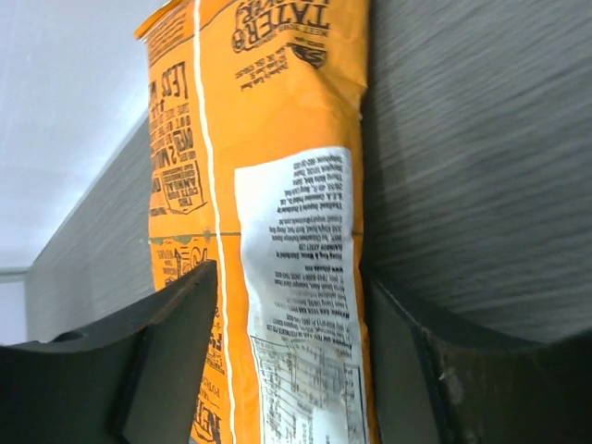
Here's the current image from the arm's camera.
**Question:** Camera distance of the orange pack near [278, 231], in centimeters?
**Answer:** 13.2 cm

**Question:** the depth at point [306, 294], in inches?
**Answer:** 4.9 in

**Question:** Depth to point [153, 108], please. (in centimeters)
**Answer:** 19.7 cm

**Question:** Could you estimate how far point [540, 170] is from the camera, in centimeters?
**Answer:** 10.4 cm

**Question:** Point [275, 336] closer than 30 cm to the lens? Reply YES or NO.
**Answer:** YES

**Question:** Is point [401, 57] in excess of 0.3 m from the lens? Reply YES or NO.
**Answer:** NO

